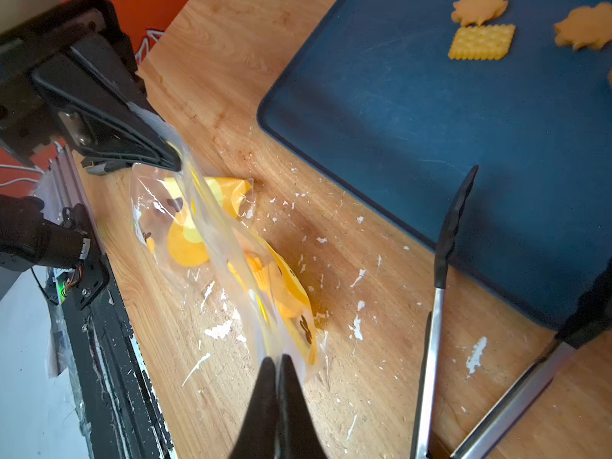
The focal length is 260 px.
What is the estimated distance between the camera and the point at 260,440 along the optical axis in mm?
62

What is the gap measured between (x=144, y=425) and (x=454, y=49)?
52.5 cm

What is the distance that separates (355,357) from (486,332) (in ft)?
0.343

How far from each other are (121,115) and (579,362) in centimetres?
33.6

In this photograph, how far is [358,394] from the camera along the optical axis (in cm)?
23.7

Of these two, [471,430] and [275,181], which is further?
[275,181]

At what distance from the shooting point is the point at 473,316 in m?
0.228

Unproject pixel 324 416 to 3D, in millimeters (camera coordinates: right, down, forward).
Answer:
(15, 158, 241)

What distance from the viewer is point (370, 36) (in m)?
0.328

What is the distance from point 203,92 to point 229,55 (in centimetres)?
7.4

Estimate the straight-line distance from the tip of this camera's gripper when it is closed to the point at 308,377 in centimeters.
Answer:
17.9

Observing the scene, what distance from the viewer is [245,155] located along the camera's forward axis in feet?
1.160

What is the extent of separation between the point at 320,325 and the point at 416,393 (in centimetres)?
9.1

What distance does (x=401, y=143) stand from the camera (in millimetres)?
281

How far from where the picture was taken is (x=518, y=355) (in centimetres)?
21.4

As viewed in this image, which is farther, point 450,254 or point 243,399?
point 243,399

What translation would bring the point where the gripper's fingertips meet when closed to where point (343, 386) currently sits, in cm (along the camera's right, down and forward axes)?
(4.3, 8.4, 14.7)

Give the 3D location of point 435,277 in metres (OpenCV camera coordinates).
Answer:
(0.098, 0.034, 0.212)

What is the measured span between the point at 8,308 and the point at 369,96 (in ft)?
2.440

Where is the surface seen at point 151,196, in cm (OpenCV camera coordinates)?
(-20.9, -4.3, 32.4)

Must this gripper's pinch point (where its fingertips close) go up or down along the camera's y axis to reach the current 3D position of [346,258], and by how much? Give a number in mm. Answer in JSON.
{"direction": "up", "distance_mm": 21}

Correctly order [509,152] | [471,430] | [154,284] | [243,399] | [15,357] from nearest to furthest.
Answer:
[471,430]
[509,152]
[243,399]
[154,284]
[15,357]

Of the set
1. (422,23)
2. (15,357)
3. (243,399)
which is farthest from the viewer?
(15,357)

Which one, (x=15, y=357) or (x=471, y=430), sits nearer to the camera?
(x=471, y=430)

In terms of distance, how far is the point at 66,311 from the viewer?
1.288ft

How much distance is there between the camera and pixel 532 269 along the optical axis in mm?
222

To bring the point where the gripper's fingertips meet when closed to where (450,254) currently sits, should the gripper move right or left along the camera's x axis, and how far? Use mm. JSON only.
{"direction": "right", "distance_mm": 123}
